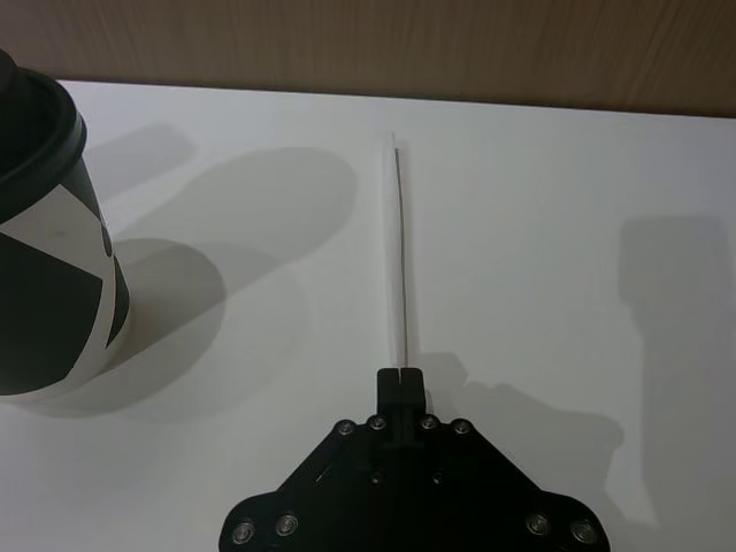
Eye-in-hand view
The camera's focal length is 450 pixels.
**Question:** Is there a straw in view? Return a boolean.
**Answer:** true

